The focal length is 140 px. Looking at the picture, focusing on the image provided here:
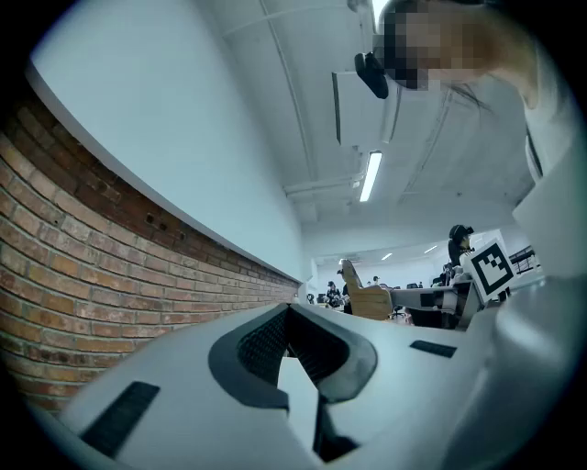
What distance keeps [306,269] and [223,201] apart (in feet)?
9.785

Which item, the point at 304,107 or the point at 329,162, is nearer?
the point at 304,107

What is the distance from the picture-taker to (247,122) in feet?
3.683

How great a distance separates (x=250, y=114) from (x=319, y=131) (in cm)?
108.6

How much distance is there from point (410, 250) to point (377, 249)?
1.839m

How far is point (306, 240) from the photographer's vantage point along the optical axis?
3740mm

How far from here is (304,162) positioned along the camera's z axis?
2219 millimetres

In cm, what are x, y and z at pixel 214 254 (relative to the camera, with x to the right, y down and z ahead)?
(-52.0, 13.0, 83.9)

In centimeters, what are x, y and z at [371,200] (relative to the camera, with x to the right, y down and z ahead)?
(209.8, -91.8, 333.1)

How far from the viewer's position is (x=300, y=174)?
2449 mm

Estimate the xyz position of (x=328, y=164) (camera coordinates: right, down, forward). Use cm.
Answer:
(66.9, -131.2, 237.5)

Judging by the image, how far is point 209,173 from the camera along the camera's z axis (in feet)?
2.205

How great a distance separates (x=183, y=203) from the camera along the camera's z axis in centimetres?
50.8

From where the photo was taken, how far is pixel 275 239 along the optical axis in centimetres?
166.6

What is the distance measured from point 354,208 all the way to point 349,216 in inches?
11.49

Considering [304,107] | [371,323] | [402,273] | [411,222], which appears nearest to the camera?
[371,323]

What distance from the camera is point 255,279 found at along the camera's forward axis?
1340mm

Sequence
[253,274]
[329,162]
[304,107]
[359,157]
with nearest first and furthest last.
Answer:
[253,274] < [304,107] < [359,157] < [329,162]

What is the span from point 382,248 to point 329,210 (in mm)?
1758

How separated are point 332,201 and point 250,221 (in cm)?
254.2

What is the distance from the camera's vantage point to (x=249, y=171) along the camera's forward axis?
114.4cm

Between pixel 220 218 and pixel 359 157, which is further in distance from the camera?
pixel 359 157

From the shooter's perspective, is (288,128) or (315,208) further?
(315,208)
